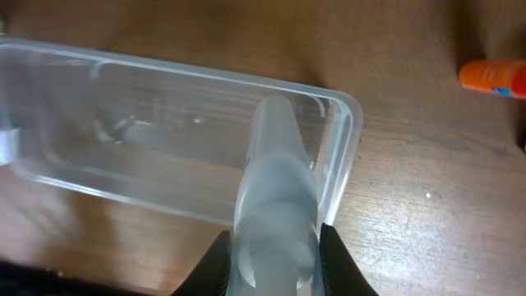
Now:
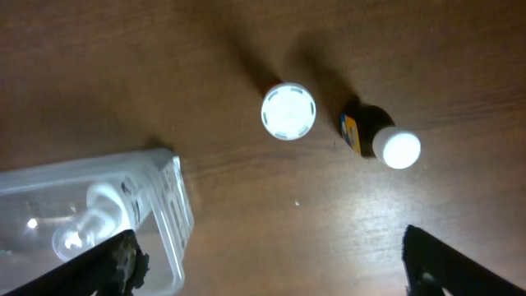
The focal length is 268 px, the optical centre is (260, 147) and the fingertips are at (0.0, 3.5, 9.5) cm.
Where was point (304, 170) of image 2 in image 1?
[455, 164]
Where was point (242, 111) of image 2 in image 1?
[424, 79]
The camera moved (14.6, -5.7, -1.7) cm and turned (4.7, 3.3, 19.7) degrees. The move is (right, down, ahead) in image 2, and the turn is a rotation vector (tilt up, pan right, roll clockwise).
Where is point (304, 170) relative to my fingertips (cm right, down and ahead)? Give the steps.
In image 1: (455, 164)
Lens distortion: small
Corrected for the turn = (455, 164) rotated by (-4.7, -3.3, -19.7) degrees = (431, 123)
Parallax in x = 431 − 304 = 127 px
Pixels from centre = 431 − 260 = 171 px
Depth = (focal length × move right − pixels from centre × move ahead) / parallax = (268 × 14.6 − 171 × (-1.7)) / 127 = (3912.8 − (-290.7)) / 127 = 4203.5 / 127 = 33.1 cm
Right of the camera = (x − centre x) × depth / focal length = (304 − 260) × 33.1 / 268 = 5.4 cm
Down from the camera = (y − centre y) × depth / focal length = (170 − 147) × 33.1 / 268 = 2.8 cm
From the fingertips = (right, down, depth) − fingertips = (5.4, 2.8, 33.1) − (0.0, 3.5, 9.5) = (5.4, -0.7, 23.6) cm
Between the fingers? no
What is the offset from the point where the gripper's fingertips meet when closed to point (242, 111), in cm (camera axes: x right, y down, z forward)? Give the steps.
In image 1: (424, 79)
Lens distortion: small
Corrected for the turn = (424, 79) rotated by (-4.7, -3.3, -19.7) degrees = (373, 58)
Parallax in x = 373 − 242 = 131 px
Pixels from centre = 373 − 260 = 113 px
Depth = (focal length × move right − pixels from centre × move ahead) / parallax = (268 × 14.6 − 113 × (-1.7)) / 131 = (3912.8 − (-192.1)) / 131 = 4104.9 / 131 = 31.3 cm
Right of the camera = (x − centre x) × depth / focal length = (242 − 260) × 31.3 / 268 = -2.1 cm
Down from the camera = (y − centre y) × depth / focal length = (111 − 147) × 31.3 / 268 = -4.2 cm
From the fingertips = (right, down, depth) − fingertips = (-2.1, -4.2, 31.3) − (0.0, 3.5, 9.5) = (-2.1, -7.7, 21.8) cm
Between the fingers? no
